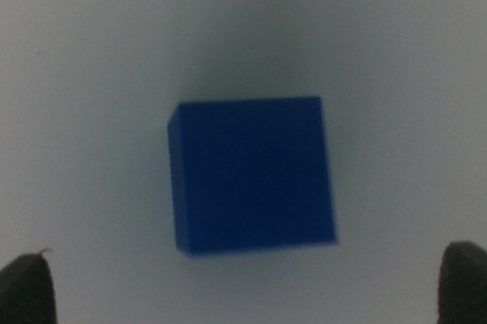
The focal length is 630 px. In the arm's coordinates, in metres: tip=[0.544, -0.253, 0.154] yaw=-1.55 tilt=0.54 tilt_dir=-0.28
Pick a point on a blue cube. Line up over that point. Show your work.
Blue cube: at (248, 155)
Going straight down, the gripper lands at: (201, 261)
Gap right in the picture ≈ 0.017 m
Gap up in the picture ≈ 0.033 m
Picture right, in the arm's axes = (cos(yaw), sin(yaw)) = (cos(-1.55), sin(-1.55)) = (0.021, -1.000)
Picture up, in the arm's axes = (-sin(yaw), cos(yaw)) = (1.000, 0.021)
Move = gap right * picture right + gap up * picture up = 0.017 * (0.021, -1.000) + 0.033 * (1.000, 0.021) = (0.033, -0.016) m
Target = tip + move = (0.544, -0.253) + (0.033, -0.016) = (0.577, -0.269) m
Length of the move = sqrt(0.033^2 + (-0.016)^2) = 0.037 m
Lined up before the move (within 0.02 m)? 0.037 >= 0.02, so no
